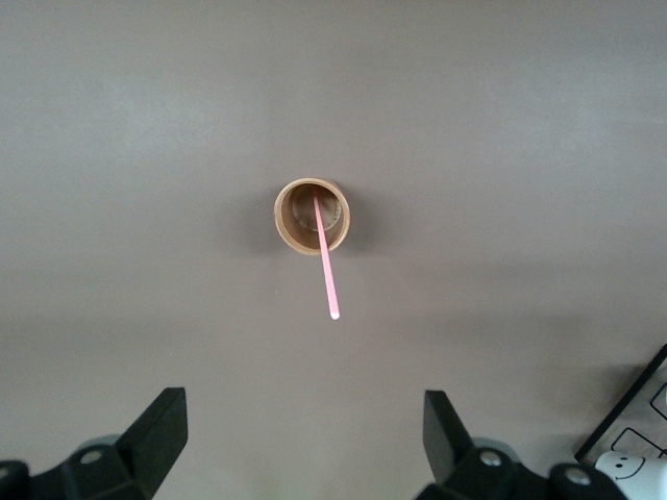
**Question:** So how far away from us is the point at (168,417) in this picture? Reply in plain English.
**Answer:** Approximately 13.3 cm.

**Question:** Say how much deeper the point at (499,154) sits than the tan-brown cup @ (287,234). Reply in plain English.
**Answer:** That's about 9.5 cm.

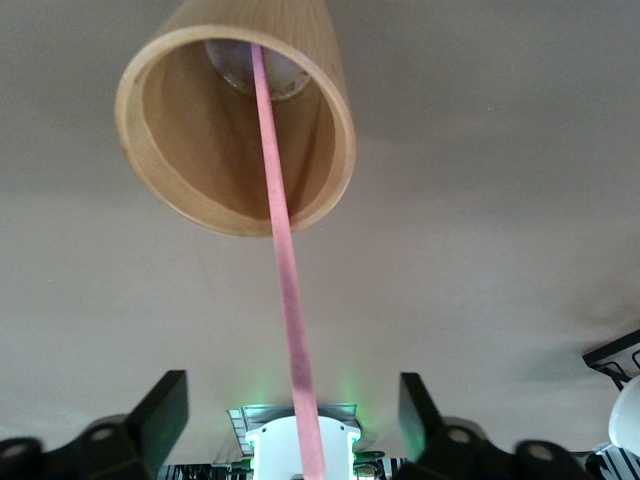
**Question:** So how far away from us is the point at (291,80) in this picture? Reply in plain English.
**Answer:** Approximately 22.8 cm.

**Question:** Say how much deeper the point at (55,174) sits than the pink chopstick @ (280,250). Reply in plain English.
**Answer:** That's about 13.9 cm.

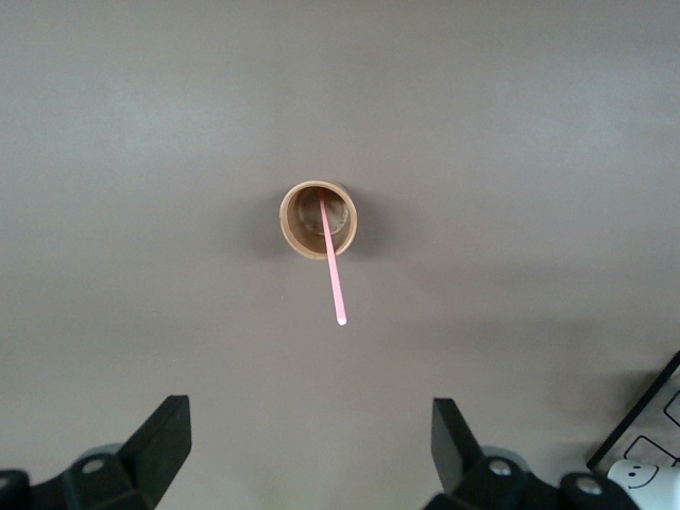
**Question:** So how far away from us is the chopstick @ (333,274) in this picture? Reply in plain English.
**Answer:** Approximately 40.4 cm.

